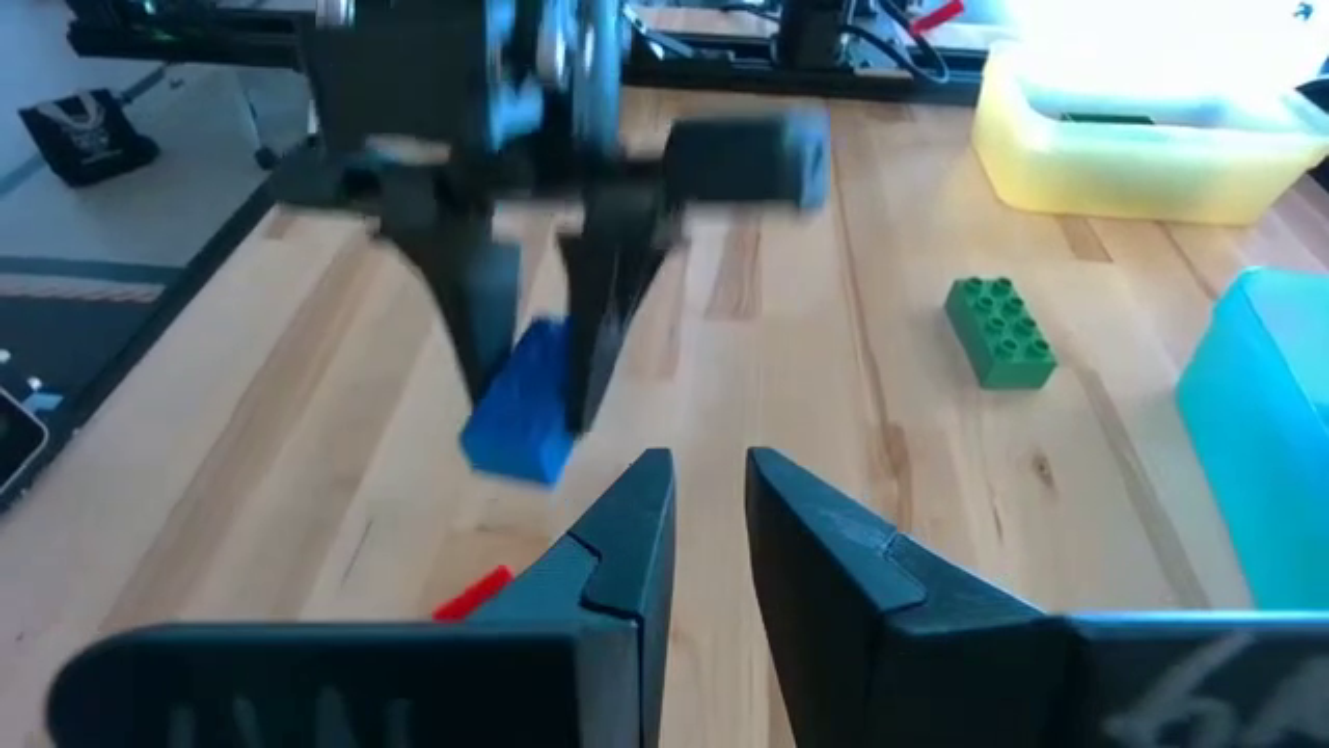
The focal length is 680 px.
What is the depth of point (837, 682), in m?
0.070
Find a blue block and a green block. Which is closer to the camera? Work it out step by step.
Blue block: pixel (520, 439), depth ~ 22.0 cm
Green block: pixel (999, 333), depth ~ 33.8 cm
Compare the depths: 22.0 < 33.8
Closer to the camera: blue block
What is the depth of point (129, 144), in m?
1.950
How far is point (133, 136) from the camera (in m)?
1.953
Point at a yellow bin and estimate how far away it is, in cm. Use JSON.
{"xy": [1101, 144], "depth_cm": 40.7}
